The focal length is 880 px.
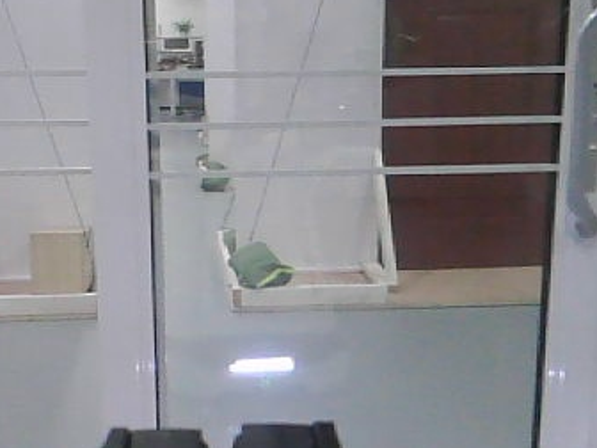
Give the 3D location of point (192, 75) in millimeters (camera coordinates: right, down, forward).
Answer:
(-147, -206, 1213)

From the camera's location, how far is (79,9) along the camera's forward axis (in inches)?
46.41

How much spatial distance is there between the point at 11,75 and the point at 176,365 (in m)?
0.474

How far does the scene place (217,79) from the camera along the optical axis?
4.009 ft

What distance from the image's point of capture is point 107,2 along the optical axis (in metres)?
1.158

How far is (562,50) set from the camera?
1273mm

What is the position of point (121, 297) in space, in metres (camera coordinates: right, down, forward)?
(-0.252, 0.105, 1.230)

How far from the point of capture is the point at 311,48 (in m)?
1.233

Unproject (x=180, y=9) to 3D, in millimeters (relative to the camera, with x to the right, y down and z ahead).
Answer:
(-161, -291, 1195)

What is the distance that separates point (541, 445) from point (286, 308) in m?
0.445

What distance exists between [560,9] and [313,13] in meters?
0.342

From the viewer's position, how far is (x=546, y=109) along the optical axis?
1282 millimetres

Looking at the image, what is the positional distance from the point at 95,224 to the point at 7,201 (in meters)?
0.131

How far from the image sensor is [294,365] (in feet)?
4.268

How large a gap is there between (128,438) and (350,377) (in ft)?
4.008

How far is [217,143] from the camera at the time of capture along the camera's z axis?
48.66 inches

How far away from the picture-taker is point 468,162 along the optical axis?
50.67 inches

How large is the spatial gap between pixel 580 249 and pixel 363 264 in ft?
1.016
